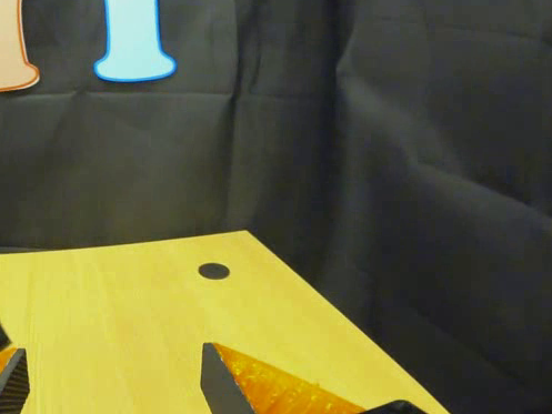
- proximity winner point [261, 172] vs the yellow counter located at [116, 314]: the yellow counter located at [116, 314]
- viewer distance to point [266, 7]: 0.755 metres
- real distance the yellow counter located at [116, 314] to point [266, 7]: 0.790 metres
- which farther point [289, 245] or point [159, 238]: point [289, 245]
